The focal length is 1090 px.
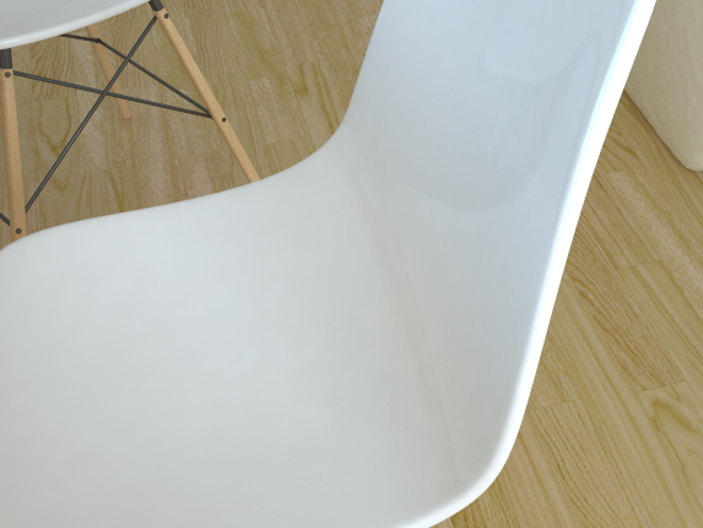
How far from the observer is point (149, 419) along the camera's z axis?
0.89 meters

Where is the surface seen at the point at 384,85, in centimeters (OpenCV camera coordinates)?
(3, -16, 96)

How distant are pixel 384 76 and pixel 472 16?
15 centimetres

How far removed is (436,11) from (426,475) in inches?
14.5

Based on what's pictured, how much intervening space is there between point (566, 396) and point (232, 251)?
0.63 m

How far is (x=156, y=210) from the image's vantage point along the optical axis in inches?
41.0

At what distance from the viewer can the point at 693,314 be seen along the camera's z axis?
157cm

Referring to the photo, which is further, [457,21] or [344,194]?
[344,194]

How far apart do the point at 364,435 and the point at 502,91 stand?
286mm

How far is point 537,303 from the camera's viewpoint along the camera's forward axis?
2.21 ft

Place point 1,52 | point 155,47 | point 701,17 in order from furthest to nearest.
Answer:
point 155,47, point 701,17, point 1,52

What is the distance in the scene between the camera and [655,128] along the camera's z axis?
1.87m

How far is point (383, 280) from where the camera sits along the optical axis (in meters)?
0.96

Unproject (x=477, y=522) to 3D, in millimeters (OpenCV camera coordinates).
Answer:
(155, 315, 1327)

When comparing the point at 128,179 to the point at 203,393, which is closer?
the point at 203,393

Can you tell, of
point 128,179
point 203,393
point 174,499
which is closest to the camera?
point 174,499

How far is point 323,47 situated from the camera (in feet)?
6.95

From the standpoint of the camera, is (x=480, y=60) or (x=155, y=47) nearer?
(x=480, y=60)

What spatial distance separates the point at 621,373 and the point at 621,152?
20.1 inches

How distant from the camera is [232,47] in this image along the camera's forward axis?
212 centimetres

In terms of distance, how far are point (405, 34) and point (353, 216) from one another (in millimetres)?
182

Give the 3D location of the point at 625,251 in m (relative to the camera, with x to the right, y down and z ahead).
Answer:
(0.43, -0.02, 1.67)

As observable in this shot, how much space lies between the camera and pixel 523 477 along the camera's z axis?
4.50 ft
